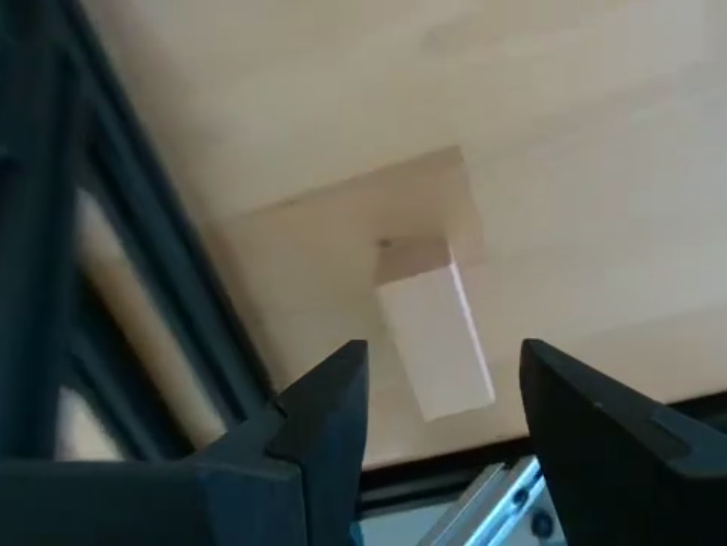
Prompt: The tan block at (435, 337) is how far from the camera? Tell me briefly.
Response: From the lens, the tan block at (435, 337) is about 18.7 cm away.

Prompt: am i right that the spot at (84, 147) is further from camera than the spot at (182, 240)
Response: no

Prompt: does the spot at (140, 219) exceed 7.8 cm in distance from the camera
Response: yes

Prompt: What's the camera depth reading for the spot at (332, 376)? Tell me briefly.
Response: The spot at (332, 376) is at a depth of 8.5 cm.

